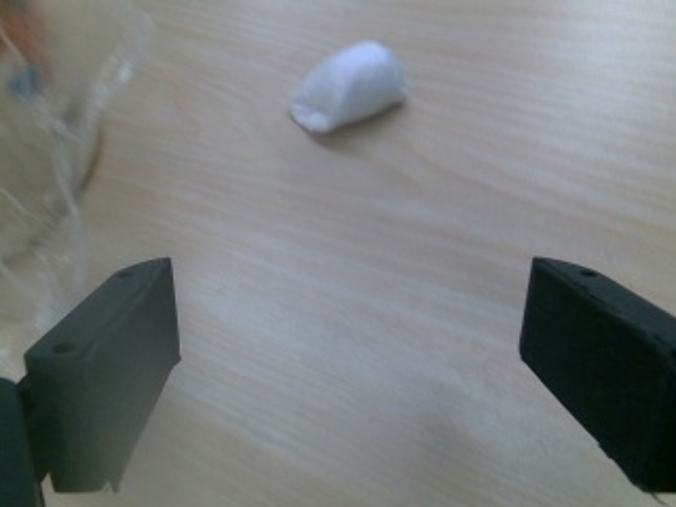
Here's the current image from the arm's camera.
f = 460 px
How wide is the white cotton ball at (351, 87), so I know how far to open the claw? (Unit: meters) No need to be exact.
0.03
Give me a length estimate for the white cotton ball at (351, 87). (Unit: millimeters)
48
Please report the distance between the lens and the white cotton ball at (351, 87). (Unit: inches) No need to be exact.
7
